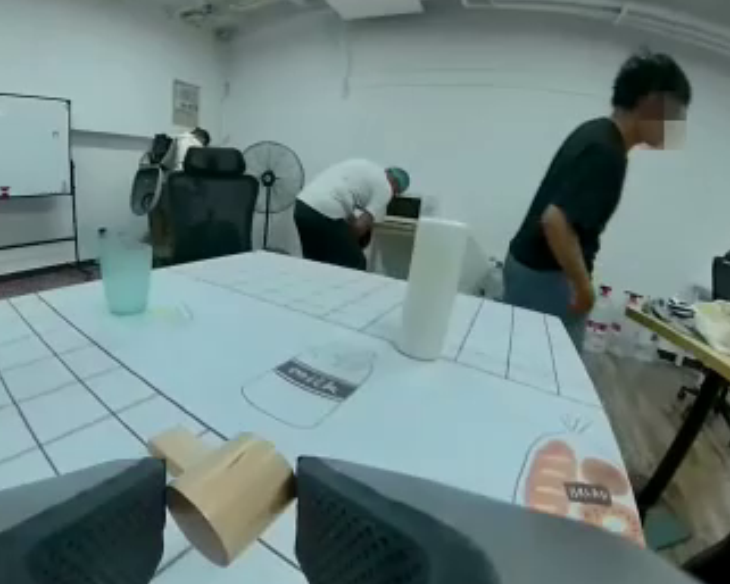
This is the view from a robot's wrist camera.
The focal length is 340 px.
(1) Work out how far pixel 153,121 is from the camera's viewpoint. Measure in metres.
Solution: The depth of pixel 153,121 is 3.10 m.
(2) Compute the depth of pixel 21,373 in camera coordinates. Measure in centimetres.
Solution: Along the camera's viewing axis, pixel 21,373 is 22 cm out.
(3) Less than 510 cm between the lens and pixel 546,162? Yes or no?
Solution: Yes
